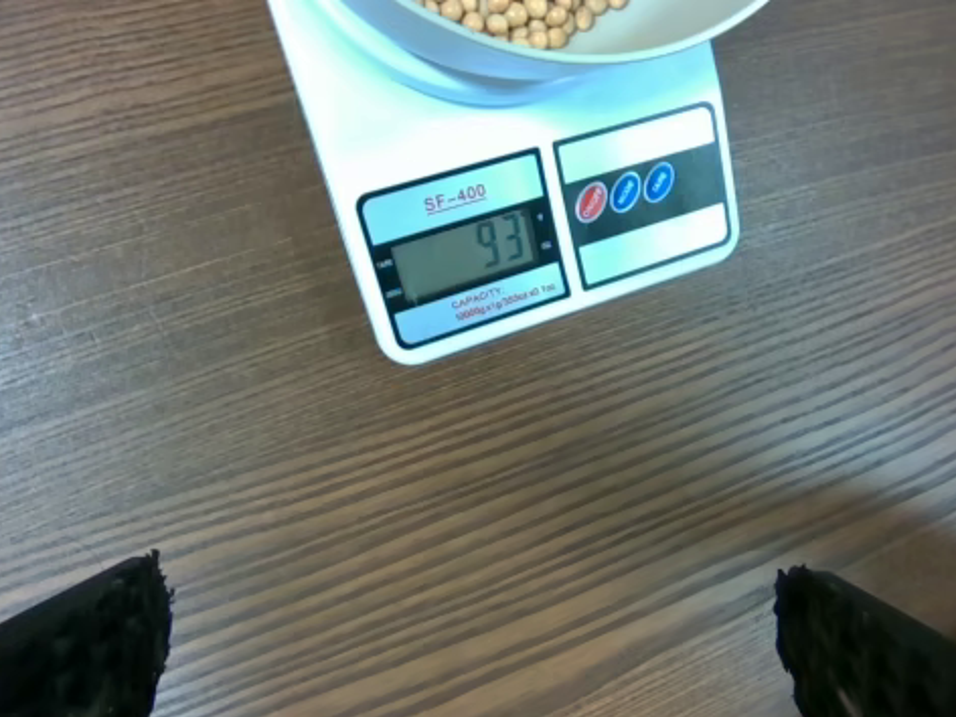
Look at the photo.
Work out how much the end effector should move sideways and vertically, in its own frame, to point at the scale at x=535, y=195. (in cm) right by 1.7 centimetres, then up by 2.4 centimetres
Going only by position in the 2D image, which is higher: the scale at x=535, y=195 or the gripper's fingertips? the scale at x=535, y=195
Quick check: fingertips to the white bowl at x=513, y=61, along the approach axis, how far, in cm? 9.8 centimetres
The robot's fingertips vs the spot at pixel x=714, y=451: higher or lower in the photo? lower
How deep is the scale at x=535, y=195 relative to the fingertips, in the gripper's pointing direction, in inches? 6.6 inches
